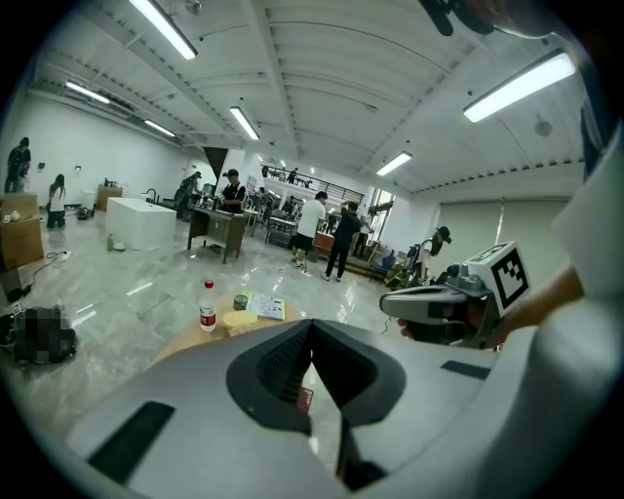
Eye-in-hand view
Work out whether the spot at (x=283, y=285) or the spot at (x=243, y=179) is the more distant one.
the spot at (x=243, y=179)
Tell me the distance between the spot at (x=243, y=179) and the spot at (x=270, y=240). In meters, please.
2.22 metres
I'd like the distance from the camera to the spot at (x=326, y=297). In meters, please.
2.07 metres
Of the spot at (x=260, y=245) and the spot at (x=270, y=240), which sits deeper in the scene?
the spot at (x=270, y=240)
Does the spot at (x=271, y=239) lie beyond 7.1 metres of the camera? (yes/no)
no
